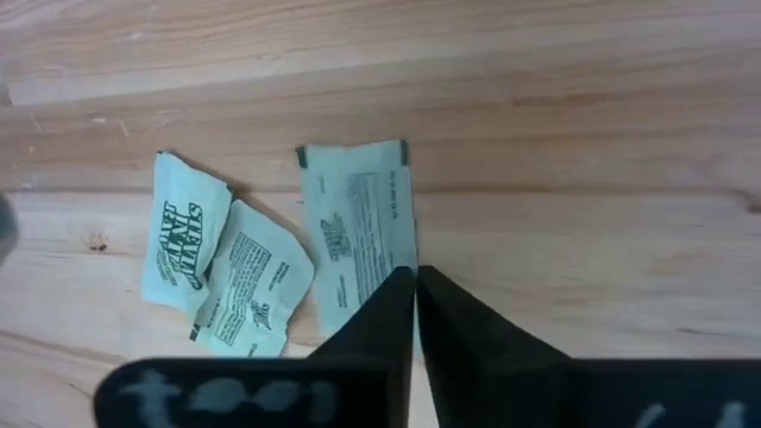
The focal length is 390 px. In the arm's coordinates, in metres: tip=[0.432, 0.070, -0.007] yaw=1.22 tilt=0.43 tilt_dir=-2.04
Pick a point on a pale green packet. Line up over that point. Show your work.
Pale green packet: pixel (192, 195)
Spot straight below the gripper: (419, 285)
Gap right in the picture: about -0.076 m
Gap up in the picture: about 0.021 m
Picture right, in the arm's axes = (cos(yaw), sin(yaw)) = (cos(1.22), sin(1.22)) = (0.344, 0.939)
Picture up, in the arm's axes = (-sin(yaw), cos(yaw)) = (-0.939, 0.344)
Move = gap right * picture right + gap up * picture up = -0.076 * (0.344, 0.939) + 0.021 * (-0.939, 0.344) = (-0.046, -0.064) m
Goal = tip + move = (0.432, 0.070) + (-0.046, -0.064) = (0.386, 0.006) m
Length of the move = sqrt((-0.046)^2 + (-0.064)^2) = 0.079 m
Already lined up (within 0.02 m)? 0.079 >= 0.02, so no
